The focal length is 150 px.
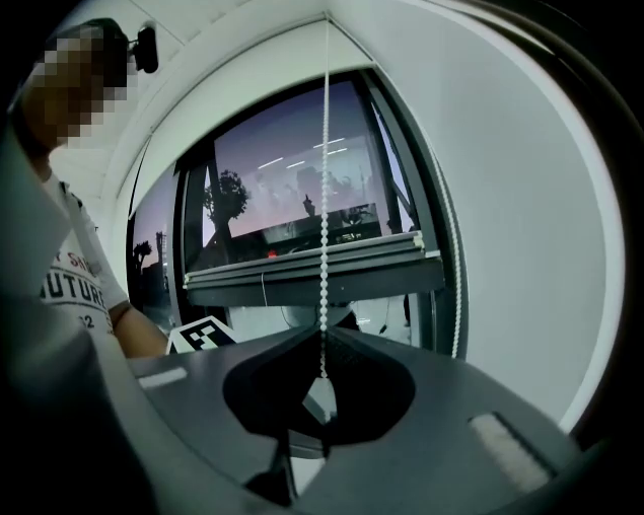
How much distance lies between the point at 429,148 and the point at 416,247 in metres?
0.223

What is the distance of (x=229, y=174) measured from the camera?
0.488 metres

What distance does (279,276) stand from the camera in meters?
0.369

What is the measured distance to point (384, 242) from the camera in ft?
1.021

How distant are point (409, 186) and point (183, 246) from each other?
2.509 feet

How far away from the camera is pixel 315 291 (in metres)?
0.359

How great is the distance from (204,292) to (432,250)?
689mm

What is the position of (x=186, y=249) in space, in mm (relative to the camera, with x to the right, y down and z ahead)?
(-530, -26, 487)

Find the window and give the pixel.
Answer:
(282, 170)

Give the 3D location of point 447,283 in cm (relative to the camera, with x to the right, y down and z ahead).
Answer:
(26.3, 5.6, 26.6)

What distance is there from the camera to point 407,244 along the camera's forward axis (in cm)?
29.8

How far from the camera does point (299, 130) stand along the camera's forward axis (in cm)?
42.3

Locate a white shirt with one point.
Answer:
[68, 292]

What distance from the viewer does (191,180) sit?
503 mm

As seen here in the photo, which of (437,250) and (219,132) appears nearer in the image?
(437,250)

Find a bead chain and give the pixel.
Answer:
(324, 201)

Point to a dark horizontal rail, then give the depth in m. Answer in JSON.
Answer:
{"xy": [309, 276], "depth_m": 0.352}

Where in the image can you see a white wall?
(524,251)

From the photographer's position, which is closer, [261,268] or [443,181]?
[443,181]

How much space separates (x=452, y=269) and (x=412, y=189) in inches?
7.27

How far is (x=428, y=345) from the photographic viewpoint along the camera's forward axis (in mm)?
388

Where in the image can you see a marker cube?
(202, 337)
